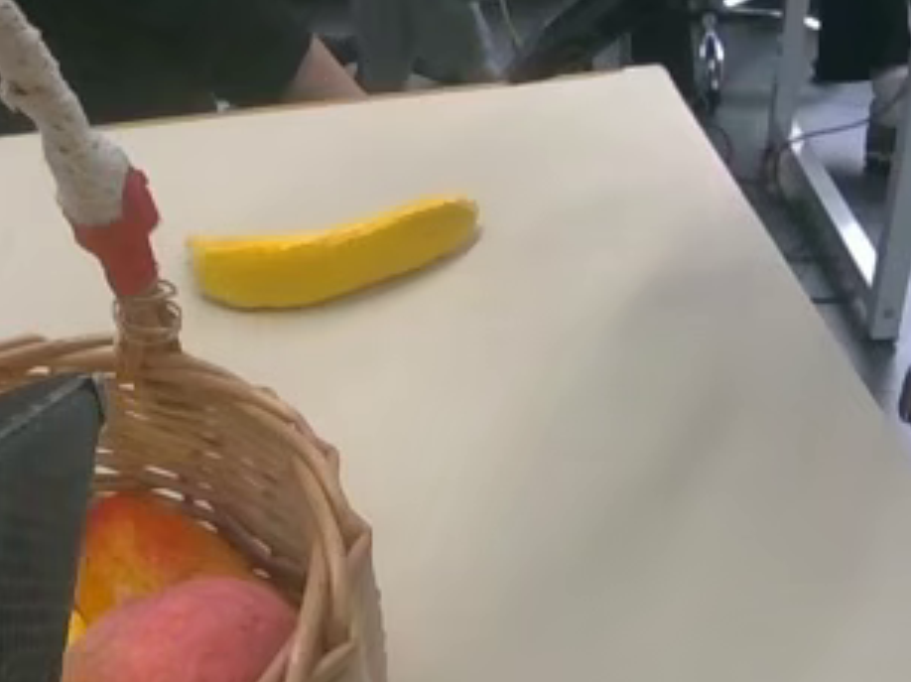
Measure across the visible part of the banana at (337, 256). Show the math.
Physical size ≈ 14.3 cm
Endpoints: (196, 280), (475, 234)
Size in the image = √((475 - 196)² + (280 - 234)²) = 283 px
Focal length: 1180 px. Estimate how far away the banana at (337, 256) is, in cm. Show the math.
Depth = focal length · physical size / size in the image = 1180 · 14.3 / 283 = 59.6 cm
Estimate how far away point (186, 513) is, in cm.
37.2
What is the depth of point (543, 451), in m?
0.463
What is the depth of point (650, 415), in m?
0.476
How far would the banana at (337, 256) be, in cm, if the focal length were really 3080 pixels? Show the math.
Depth = focal length · physical size / size in the image = 3080 · 14.3 / 283 = 155.6 cm
